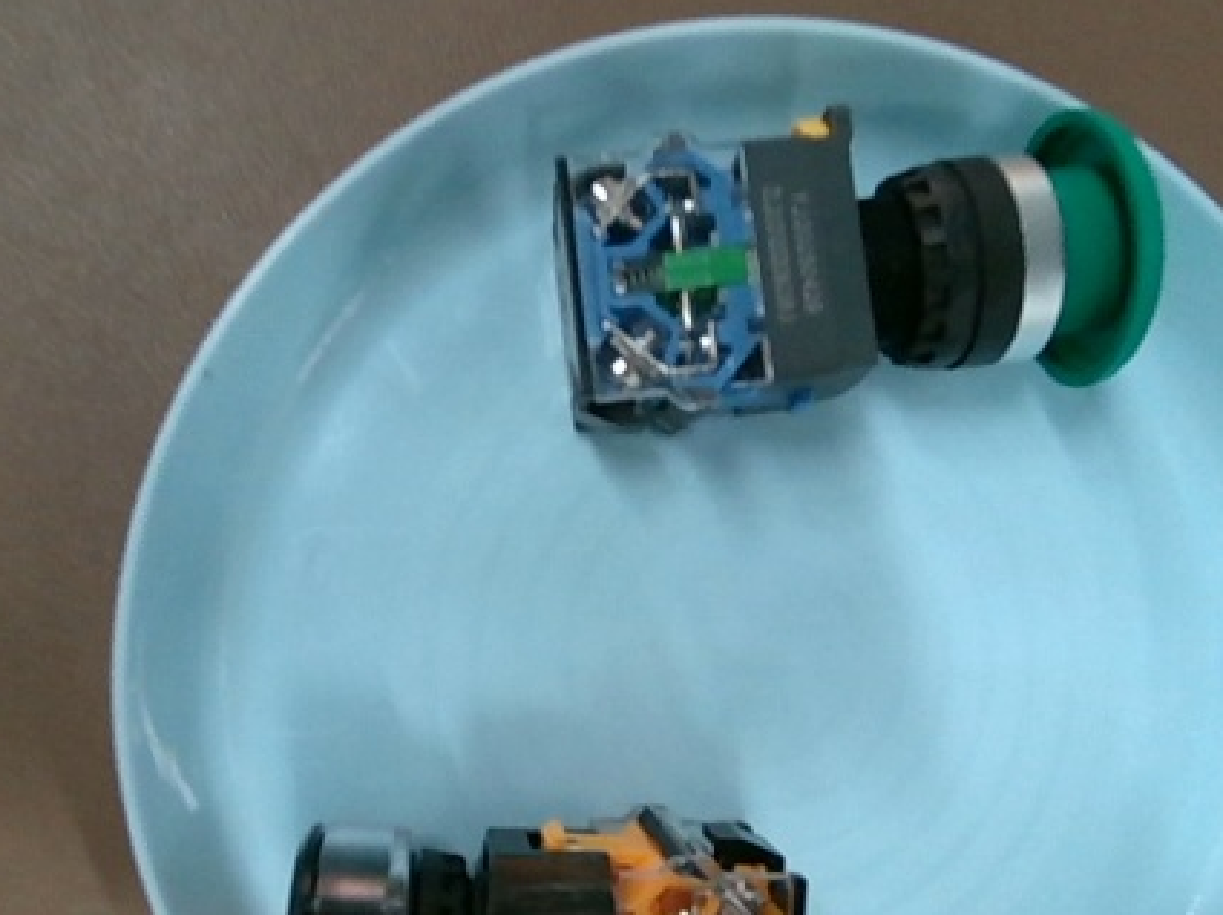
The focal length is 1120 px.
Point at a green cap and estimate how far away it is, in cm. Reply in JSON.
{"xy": [1094, 159], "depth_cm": 14.8}
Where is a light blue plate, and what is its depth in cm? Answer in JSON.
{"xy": [1043, 660], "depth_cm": 17.3}
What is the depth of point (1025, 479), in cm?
17.3
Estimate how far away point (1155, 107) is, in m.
0.180
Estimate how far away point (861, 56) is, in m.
0.156
